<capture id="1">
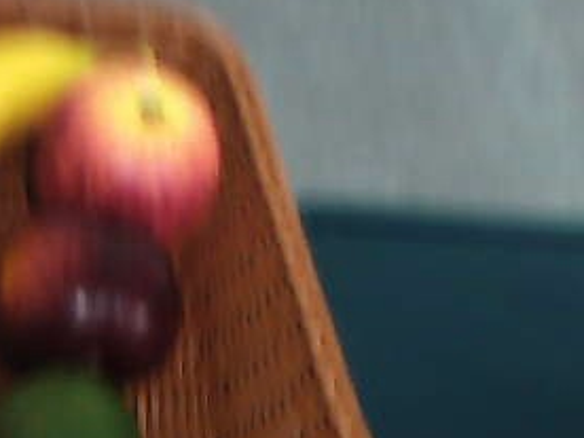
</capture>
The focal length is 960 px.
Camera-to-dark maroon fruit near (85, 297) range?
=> roughly 334 millimeters
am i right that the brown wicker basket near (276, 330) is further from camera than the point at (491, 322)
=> no
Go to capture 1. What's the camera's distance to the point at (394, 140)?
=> roughly 530 millimeters
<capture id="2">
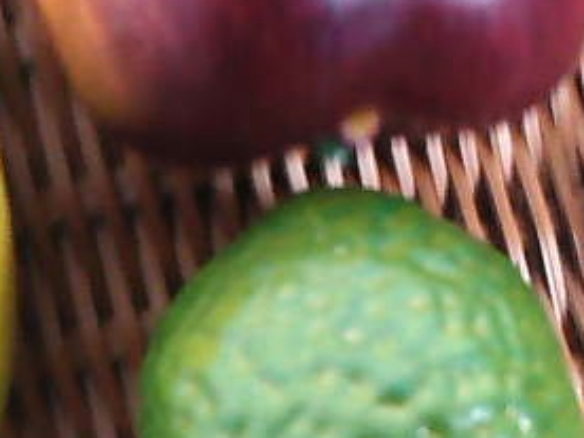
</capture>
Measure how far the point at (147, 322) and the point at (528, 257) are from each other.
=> roughly 59 millimeters
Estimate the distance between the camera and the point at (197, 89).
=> roughly 96 millimeters
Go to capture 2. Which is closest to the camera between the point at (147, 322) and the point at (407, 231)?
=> the point at (407, 231)
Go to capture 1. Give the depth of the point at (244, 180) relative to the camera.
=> roughly 404 millimeters
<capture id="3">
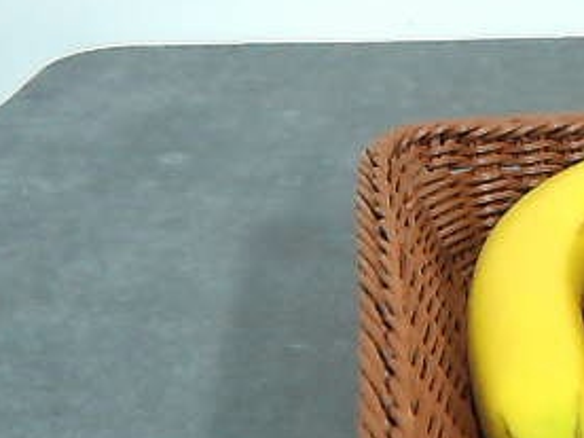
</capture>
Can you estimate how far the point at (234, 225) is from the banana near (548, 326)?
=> roughly 217 millimeters
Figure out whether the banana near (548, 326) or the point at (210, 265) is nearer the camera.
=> the banana near (548, 326)
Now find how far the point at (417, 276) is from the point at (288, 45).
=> roughly 445 millimeters
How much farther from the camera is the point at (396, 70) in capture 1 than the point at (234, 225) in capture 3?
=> 104 millimeters
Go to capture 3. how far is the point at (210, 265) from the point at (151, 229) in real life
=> roughly 50 millimeters
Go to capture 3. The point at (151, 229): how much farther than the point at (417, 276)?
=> roughly 153 millimeters
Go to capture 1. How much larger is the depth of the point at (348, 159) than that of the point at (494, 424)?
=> roughly 79 millimeters
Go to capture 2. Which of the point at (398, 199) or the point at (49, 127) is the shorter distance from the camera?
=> the point at (398, 199)
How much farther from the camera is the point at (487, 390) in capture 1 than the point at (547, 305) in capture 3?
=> 153 millimeters
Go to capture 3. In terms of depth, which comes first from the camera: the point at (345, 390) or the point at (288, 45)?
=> the point at (345, 390)
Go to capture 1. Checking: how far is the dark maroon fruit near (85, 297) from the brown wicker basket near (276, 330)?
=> roughly 74 millimeters
